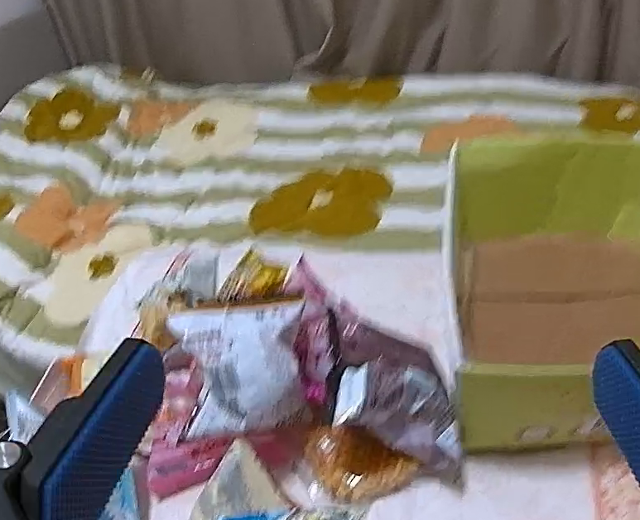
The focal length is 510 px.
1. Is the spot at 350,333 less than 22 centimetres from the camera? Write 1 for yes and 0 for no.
0
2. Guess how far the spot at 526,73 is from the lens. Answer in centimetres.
~140.7 centimetres
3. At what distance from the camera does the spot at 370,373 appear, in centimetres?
~35.0 centimetres
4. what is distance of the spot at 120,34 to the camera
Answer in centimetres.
~162.1 centimetres
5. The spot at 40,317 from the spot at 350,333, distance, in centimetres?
~72.4 centimetres
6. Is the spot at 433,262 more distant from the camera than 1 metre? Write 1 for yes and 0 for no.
0
